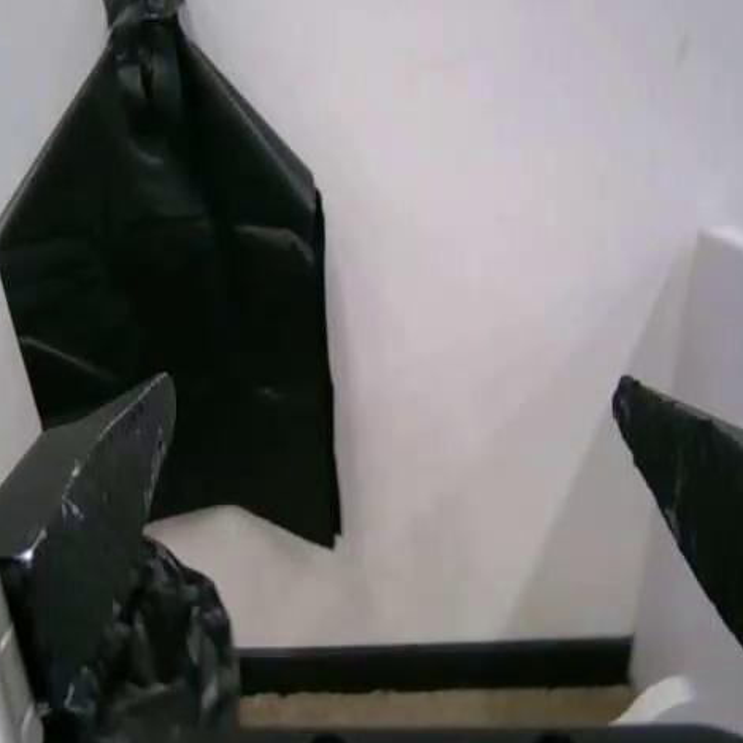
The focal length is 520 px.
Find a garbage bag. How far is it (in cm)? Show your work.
Pixel: (159, 235)
Opposite edges: (4, 283), (322, 265)
Span in the image = sqrt((322 - 4)^2 + (283 - 265)^2) = 319 px
Real span ≈ 28.3 cm
Depth = focal length * real span / span in the image = 520 * 28.3 / 319 = 46.1 cm
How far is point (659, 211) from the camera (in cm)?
46.0
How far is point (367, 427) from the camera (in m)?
0.54
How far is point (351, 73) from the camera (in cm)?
44.3
